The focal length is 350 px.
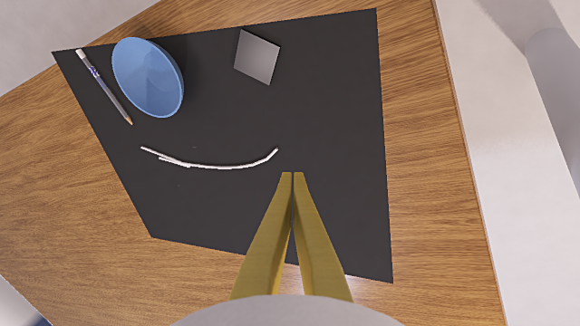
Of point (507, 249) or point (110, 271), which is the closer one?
point (110, 271)

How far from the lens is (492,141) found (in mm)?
1006

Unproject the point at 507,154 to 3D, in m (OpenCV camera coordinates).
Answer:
(0.625, -0.025, 1.010)

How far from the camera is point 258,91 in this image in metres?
0.470

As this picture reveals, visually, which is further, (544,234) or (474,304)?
(544,234)

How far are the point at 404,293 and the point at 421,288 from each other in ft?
0.114

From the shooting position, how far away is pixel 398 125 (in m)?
0.420

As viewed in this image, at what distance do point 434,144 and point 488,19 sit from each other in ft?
2.047

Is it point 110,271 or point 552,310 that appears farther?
point 552,310

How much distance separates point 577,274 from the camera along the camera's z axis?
113.5cm

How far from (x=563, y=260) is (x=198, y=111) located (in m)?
1.240

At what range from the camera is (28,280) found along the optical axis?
1.376 metres

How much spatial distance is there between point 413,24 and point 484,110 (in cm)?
73.8

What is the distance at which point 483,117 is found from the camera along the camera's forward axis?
979 millimetres

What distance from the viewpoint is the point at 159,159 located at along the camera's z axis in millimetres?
635

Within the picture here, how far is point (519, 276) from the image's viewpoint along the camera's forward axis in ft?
4.024

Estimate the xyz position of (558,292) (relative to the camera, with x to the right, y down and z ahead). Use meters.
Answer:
(0.918, 0.441, 1.200)
